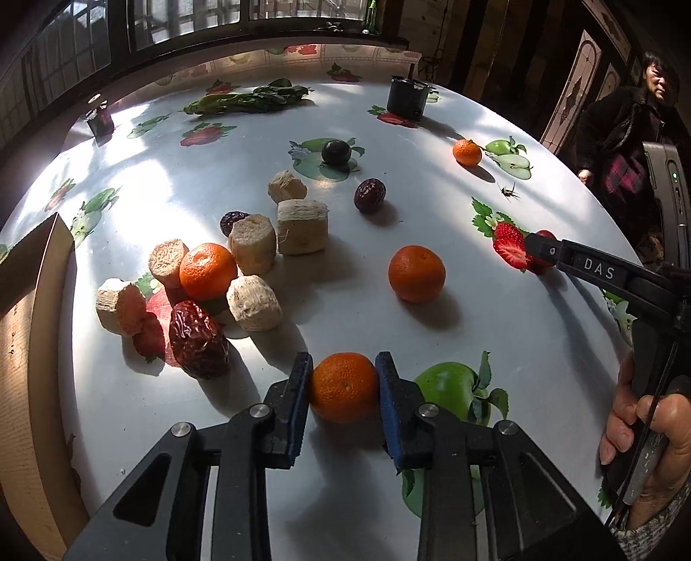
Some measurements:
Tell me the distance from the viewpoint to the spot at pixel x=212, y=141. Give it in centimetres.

24.3 centimetres

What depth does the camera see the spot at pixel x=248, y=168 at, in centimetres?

21.1 centimetres

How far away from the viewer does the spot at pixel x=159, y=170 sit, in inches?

8.3 inches

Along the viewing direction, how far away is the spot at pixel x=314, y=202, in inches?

5.9 inches

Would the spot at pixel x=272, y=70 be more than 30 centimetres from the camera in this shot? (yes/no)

yes

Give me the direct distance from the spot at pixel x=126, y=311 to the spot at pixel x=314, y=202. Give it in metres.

0.127 metres

